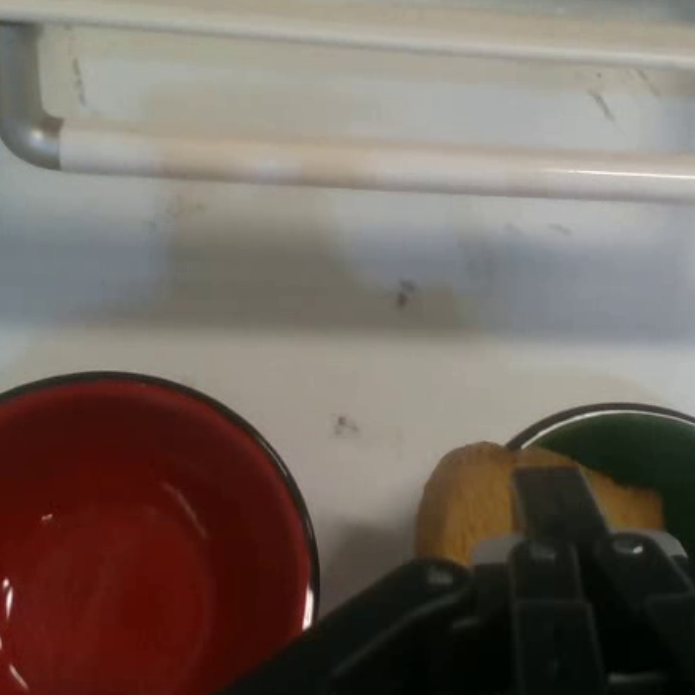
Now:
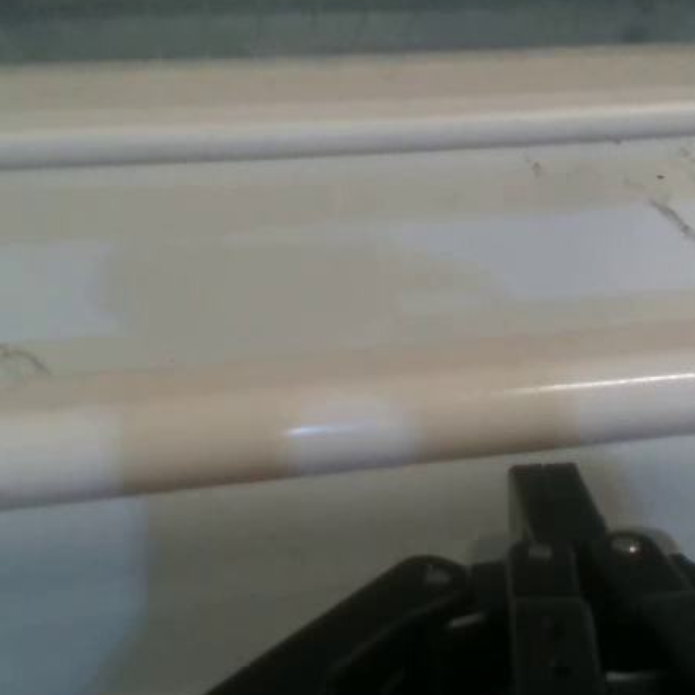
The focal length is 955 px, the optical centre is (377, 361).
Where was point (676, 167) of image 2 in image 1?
[611, 70]
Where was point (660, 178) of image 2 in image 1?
[599, 76]
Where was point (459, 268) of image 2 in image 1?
[458, 116]
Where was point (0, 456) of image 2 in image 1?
[245, 155]
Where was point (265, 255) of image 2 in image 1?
[338, 91]
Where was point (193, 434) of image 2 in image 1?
[320, 159]
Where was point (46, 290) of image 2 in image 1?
[205, 93]
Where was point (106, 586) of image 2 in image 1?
[233, 265]
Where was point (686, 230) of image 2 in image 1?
[607, 112]
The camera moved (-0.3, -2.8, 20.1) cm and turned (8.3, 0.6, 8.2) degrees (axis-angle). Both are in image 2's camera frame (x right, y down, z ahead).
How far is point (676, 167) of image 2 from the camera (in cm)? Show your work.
In image 1: (611, 70)
Lens distortion: small
Without the rotation = (611, 70) rotated by (-8.3, -0.6, -8.2) degrees = (560, 188)
Disparity in x = 560 - 676 = -116 px
Pixels from centre = 560 - 377 = 183 px
Depth = (focal length * move right - pixels from centre * move ahead) / disparity = (955 * (-0.3) - 183 * 20.1) / (-116) = (-286.5 - 3678.3) / (-116) = -3964.8 / (-116) = 34.2 cm
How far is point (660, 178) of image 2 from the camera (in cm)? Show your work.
In image 1: (599, 76)
Lens distortion: small
Without the rotation = (599, 76) rotated by (-8.3, -0.6, -8.2) degrees = (550, 195)
Disparity in x = 550 - 660 = -110 px
Pixels from centre = 550 - 377 = 173 px
Depth = (focal length * move right - pixels from centre * move ahead) / disparity = (955 * (-0.3) - 173 * 20.1) / (-110) = (-286.5 - 3477.3) / (-110) = -3763.8 / (-110) = 34.2 cm
